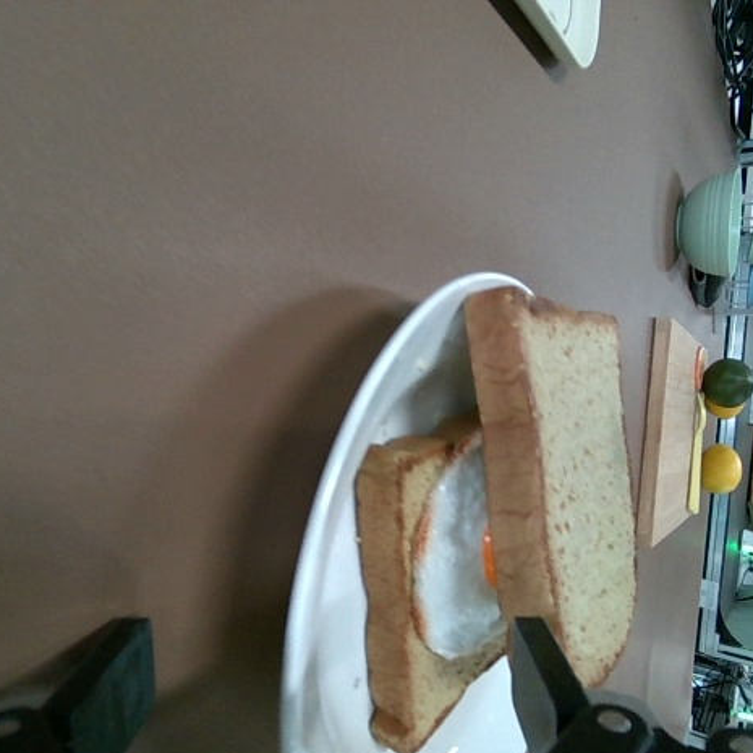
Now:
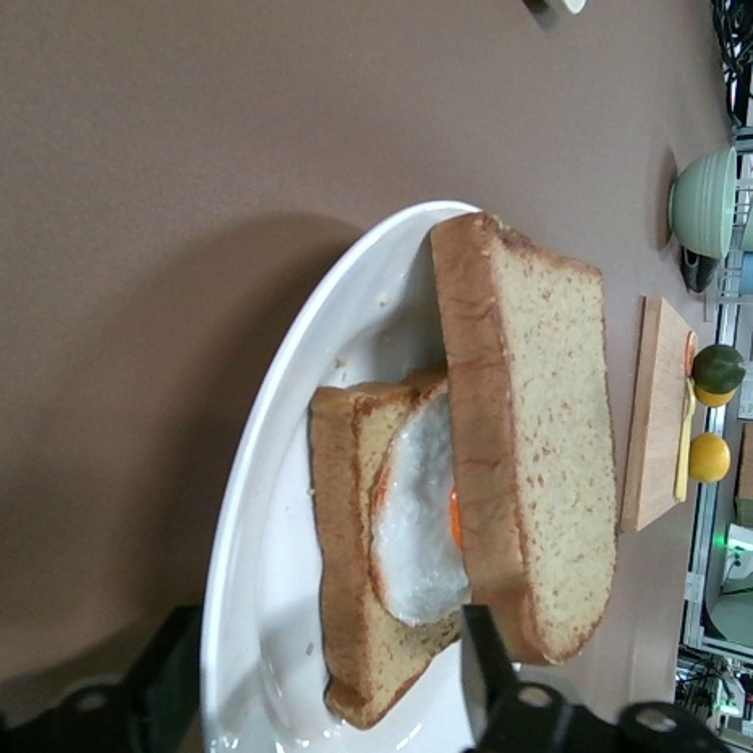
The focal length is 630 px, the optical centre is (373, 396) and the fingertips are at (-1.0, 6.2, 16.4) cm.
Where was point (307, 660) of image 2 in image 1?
[354, 693]
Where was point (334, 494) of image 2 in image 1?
[379, 543]
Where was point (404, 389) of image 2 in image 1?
[439, 444]
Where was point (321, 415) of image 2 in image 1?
[367, 472]
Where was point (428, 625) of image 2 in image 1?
[463, 657]
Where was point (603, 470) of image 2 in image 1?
[622, 507]
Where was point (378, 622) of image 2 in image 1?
[419, 657]
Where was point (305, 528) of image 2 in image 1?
[352, 573]
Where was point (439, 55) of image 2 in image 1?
[462, 125]
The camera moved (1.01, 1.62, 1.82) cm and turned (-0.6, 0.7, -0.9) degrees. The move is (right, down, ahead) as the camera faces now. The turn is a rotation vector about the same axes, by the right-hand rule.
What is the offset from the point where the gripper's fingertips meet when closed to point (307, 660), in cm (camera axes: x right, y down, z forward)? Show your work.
In image 1: (354, 693)
Lens distortion: small
Without the rotation = (354, 693) rotated by (0.6, -0.7, 0.9) degrees = (342, 685)
Disparity in x = 342 - 307 = 35 px
Pixels from centre = 342 - 373 = -31 px
Depth = (focal length × move right - pixels from centre × move ahead) / disparity = (630 × 1.01 - (-31) × 1.82) / 35 = (636.3 - (-56.42)) / 35 = 692.72 / 35 = 19.8 cm
Right of the camera = (x - centre x) × depth / focal length = (307 - 373) × 19.8 / 630 = -2.1 cm
Down from the camera = (y - centre y) × depth / focal length = (660 - 396) × 19.8 / 630 = 8.3 cm
From the fingertips = (right, down, depth) - fingertips = (-2.1, 8.3, 19.8) - (-1.0, 6.2, 16.4) = (-1.1, 2.1, 3.4) cm
Is that point where the fingertips would close? no
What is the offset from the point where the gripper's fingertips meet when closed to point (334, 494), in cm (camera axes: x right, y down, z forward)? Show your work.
In image 1: (379, 543)
Lens distortion: small
Without the rotation = (379, 543) rotated by (0.6, -0.7, 0.9) degrees = (369, 536)
Disparity in y = 536 - 494 = 42 px
Pixels from centre = 536 - 396 = 140 px
Depth = (focal length × move down - pixels from centre × move ahead) / disparity = (630 × 1.62 - 140 × 1.82) / 42 = (1020.6 - 254.8) / 42 = 765.8 / 42 = 18.2 cm
Right of the camera = (x - centre x) × depth / focal length = (334 - 373) × 18.2 / 630 = -1.1 cm
Down from the camera = (y - centre y) × depth / focal length = (494 - 396) × 18.2 / 630 = 2.8 cm
From the fingertips = (right, down, depth) - fingertips = (-1.1, 2.8, 18.2) - (-1.0, 6.2, 16.4) = (-0.1, -3.4, 1.8) cm
Is that point where the fingertips would close? no
